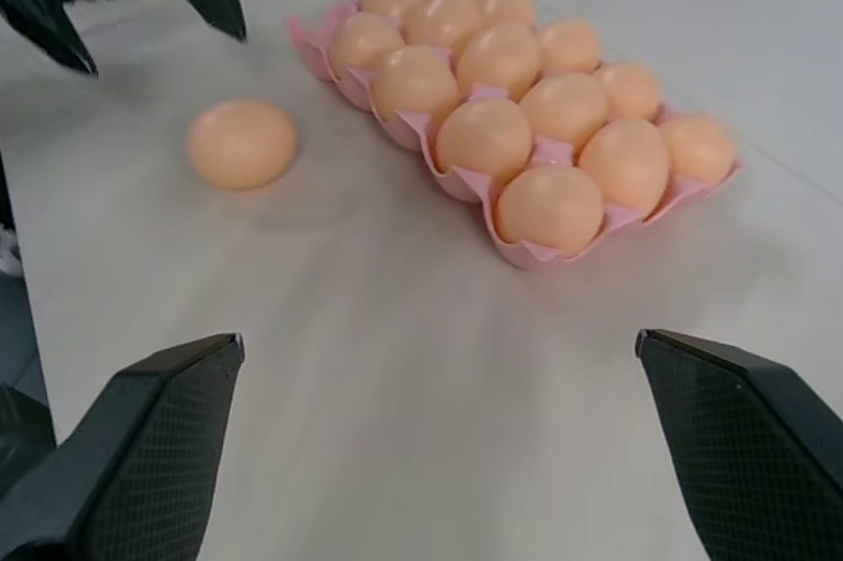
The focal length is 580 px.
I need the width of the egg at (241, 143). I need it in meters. 0.048 meters
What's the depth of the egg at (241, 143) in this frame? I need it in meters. 0.252 meters
